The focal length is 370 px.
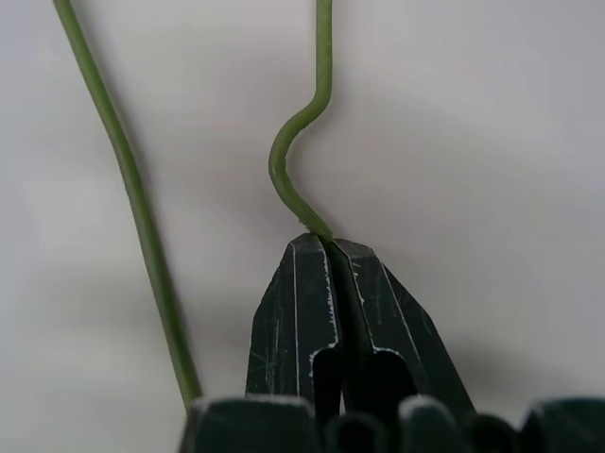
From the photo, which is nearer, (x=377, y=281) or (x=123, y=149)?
(x=377, y=281)

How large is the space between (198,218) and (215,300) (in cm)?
2.4

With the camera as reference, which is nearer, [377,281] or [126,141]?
[377,281]

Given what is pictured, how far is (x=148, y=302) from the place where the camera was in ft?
0.337

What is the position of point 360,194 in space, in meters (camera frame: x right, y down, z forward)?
(0.018, -0.008, 0.109)

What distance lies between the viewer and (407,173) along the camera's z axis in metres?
0.112

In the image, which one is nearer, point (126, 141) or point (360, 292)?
point (360, 292)

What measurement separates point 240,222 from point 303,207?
0.020 metres

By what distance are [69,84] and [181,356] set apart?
0.270ft

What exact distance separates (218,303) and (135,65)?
2.87 inches

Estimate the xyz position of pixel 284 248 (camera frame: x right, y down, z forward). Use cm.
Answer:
(-0.4, 0.8, 10.7)

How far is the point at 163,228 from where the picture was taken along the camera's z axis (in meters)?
0.106

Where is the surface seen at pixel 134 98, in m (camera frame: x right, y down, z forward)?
(-0.047, -0.035, 0.107)

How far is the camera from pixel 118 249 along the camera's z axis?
103mm

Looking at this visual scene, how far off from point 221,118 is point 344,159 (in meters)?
0.038

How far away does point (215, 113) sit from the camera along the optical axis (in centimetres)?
10.9

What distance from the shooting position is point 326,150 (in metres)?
0.108

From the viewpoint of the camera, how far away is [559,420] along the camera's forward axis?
46mm

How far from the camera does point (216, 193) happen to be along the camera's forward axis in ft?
0.353

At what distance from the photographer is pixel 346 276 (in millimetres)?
73
